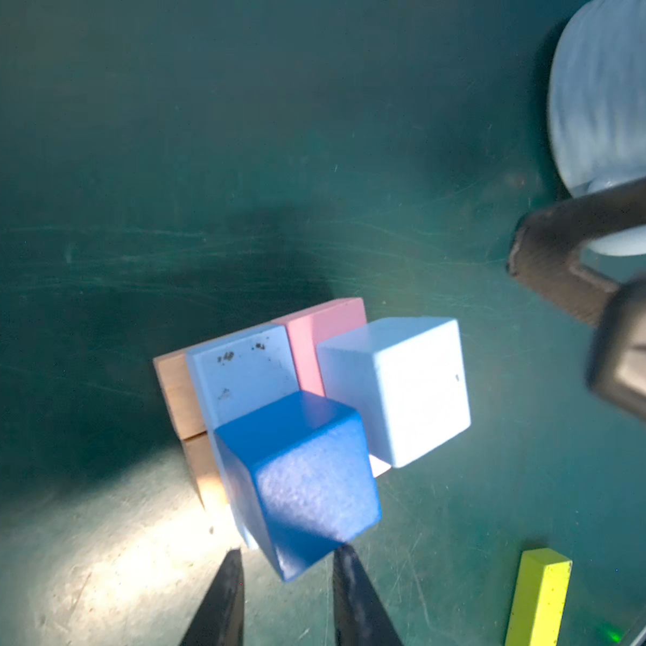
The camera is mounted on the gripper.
Input: Direction to move the light-blue cube at (393,364) so it's aligned with the gripper (right/left, image frame)?
Output: Left
Input: The yellow-green block at (543,575) stays put; if you carried the light-blue cube at (393,364) there, would you move it right or left across the image?
Output: Right
Input: For a robot that picked up the dark blue cube at (292,449), which way would it carry it to reach the light-blue cube at (393,364), left or right in the frame?
Output: Right
Input: To get the light-blue cube at (393,364) to the yellow-green block at (543,575), which way does it have to go in the frame: down or up?
Output: Down
Input: camera-relative depth of the light-blue cube at (393,364) versus the yellow-green block at (543,575): farther or closer?
Output: Closer
Input: With respect to the dark blue cube at (292,449), where is the yellow-green block at (543,575) in depth from the camera: closer or farther?
Output: Farther
Input: To get the dark blue cube at (292,449) onto the yellow-green block at (543,575), is the required image direction down or up?
Output: Down
